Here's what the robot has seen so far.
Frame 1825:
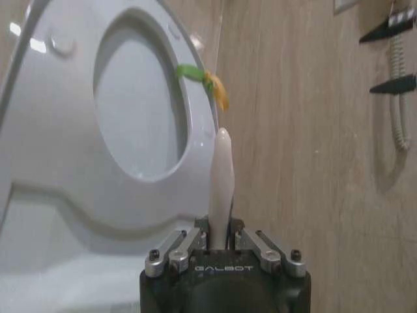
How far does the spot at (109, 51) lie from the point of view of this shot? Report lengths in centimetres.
45 cm
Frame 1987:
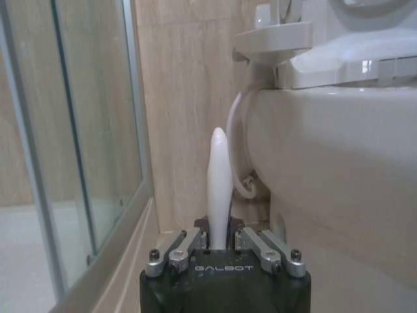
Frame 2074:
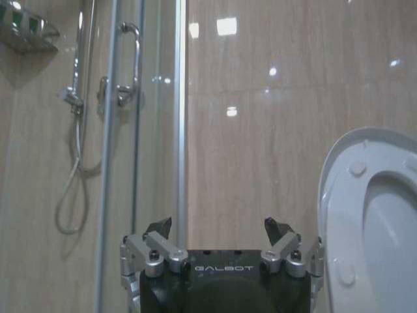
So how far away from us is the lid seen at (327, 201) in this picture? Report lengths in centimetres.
54 cm
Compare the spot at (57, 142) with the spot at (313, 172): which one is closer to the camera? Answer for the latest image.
The spot at (313, 172)
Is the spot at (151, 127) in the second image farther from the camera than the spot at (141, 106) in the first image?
Yep
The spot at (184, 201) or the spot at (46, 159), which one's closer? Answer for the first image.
The spot at (46, 159)
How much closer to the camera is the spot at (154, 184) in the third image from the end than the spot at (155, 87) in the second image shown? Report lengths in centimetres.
29 cm
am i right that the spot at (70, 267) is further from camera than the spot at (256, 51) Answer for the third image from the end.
Nope
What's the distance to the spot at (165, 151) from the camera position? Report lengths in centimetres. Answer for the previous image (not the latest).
73 cm
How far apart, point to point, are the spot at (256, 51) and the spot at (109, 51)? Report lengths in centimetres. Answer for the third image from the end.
65 cm
